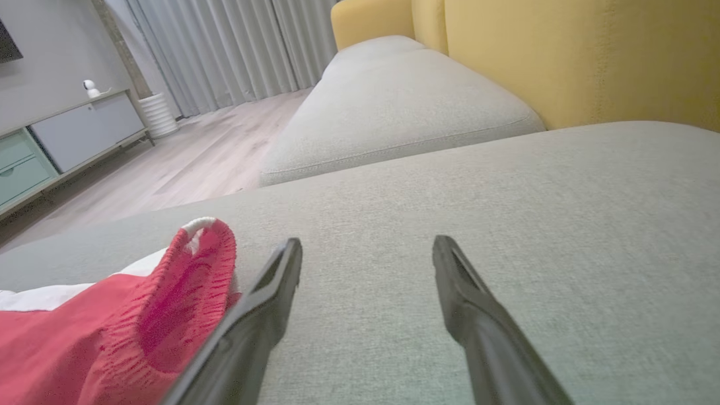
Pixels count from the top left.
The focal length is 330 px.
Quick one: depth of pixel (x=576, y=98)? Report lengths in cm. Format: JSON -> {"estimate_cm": 51.7}
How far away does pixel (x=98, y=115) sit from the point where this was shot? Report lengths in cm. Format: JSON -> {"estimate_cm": 232.7}
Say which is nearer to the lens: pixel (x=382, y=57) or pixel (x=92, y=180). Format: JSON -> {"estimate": "pixel (x=382, y=57)"}
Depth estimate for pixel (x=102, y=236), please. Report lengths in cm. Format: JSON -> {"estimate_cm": 41.8}
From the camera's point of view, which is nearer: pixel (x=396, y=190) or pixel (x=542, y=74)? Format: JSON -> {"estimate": "pixel (x=396, y=190)"}
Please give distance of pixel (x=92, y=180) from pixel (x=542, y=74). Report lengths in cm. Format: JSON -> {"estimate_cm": 288.2}
